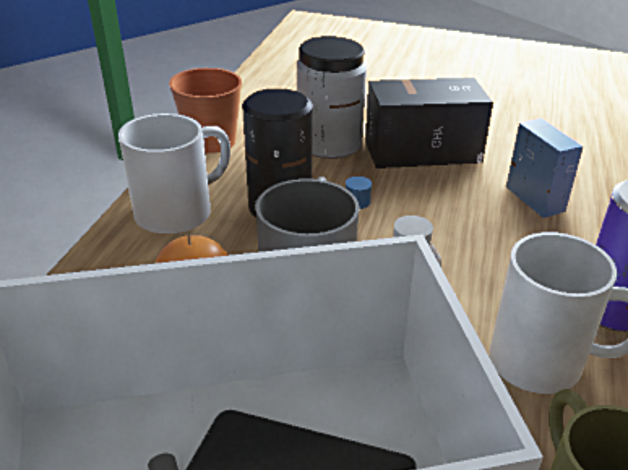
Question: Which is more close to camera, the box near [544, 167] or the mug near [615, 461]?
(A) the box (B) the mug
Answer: (B) the mug

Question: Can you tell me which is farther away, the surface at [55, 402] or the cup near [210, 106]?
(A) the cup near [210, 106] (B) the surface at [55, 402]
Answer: (A) the cup near [210, 106]

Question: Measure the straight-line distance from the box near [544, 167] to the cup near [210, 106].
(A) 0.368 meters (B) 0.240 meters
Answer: (A) 0.368 meters

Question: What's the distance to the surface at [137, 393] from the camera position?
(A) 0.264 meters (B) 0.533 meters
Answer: (B) 0.533 meters

